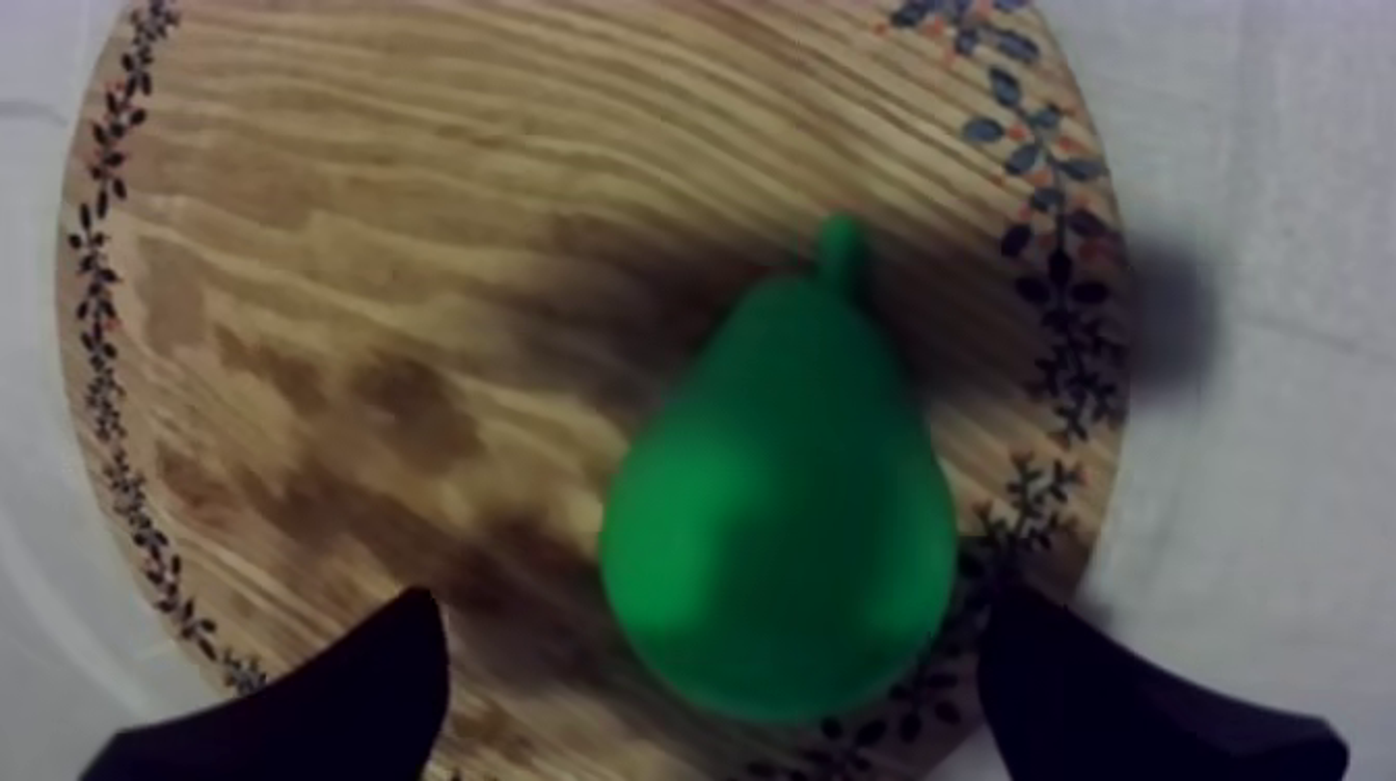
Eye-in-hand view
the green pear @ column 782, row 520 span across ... 6.4cm.
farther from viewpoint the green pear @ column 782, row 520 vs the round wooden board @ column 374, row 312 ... The round wooden board.
